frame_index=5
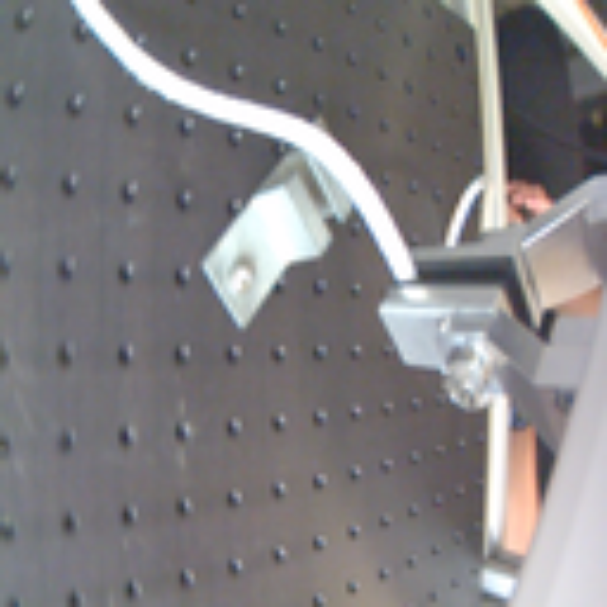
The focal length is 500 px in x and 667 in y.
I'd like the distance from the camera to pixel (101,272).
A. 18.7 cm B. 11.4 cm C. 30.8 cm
A.
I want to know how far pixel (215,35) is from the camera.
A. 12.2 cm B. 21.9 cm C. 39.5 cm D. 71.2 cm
B.
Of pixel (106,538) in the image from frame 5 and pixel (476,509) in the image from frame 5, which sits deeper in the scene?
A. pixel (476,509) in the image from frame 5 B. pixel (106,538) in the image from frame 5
A.
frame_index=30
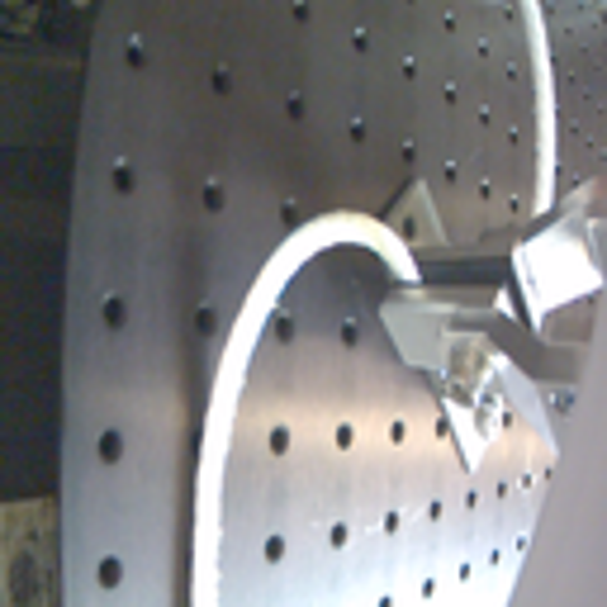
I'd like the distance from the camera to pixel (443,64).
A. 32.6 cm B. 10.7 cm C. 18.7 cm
C.
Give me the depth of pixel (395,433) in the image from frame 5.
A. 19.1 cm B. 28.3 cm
B.
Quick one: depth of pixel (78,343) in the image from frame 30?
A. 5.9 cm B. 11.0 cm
B.
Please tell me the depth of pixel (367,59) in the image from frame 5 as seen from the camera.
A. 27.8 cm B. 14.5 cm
A.
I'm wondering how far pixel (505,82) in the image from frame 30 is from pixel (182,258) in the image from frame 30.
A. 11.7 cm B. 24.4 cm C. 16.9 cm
C.
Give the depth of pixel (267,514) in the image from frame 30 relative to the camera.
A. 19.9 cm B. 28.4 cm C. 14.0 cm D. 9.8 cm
C.
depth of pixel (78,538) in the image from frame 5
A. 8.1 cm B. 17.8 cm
B.
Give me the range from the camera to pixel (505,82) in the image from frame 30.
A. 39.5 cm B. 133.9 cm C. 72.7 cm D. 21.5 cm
D.
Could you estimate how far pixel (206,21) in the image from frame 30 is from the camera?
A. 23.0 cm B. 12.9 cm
B.
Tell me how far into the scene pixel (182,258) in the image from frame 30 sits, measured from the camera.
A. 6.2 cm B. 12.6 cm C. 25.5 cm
B.
